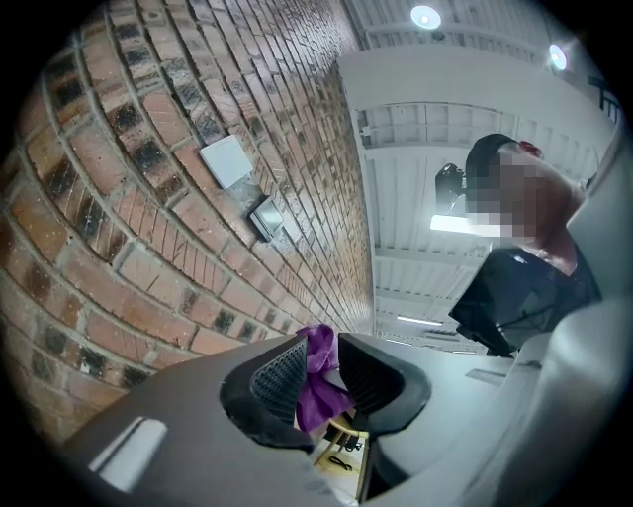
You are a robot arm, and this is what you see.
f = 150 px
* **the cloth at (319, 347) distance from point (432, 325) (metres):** 4.53
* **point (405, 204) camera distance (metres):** 1.58
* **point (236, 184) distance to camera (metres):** 0.28
